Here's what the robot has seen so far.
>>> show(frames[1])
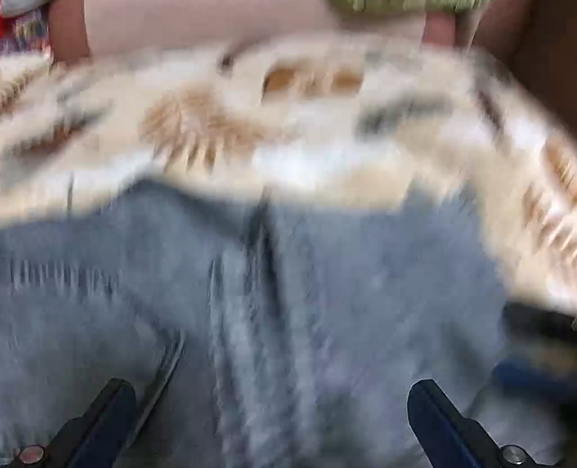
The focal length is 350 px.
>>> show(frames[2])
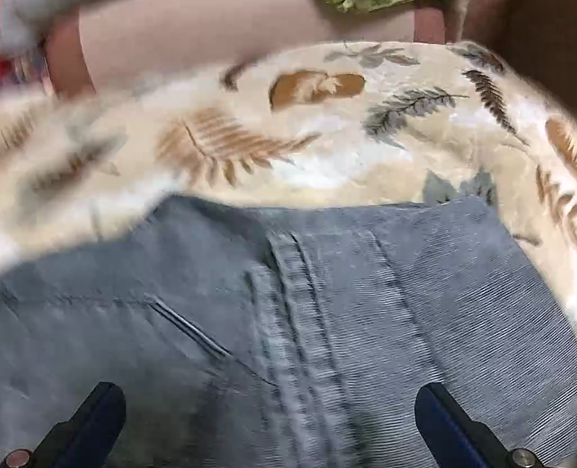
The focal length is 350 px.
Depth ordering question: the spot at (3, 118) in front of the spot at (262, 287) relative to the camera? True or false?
False.

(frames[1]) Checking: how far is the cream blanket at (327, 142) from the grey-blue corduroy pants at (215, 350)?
8.4 inches.

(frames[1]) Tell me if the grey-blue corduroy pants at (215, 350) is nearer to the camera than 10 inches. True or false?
True.

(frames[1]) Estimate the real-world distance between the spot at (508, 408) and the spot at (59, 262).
10.7 inches.

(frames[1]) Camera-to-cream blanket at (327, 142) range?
11.9 inches.

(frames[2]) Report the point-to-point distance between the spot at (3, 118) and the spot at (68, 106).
5.5 inches.

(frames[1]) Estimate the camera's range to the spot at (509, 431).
5.6 inches.

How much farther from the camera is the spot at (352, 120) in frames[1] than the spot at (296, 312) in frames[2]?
6.4 inches.

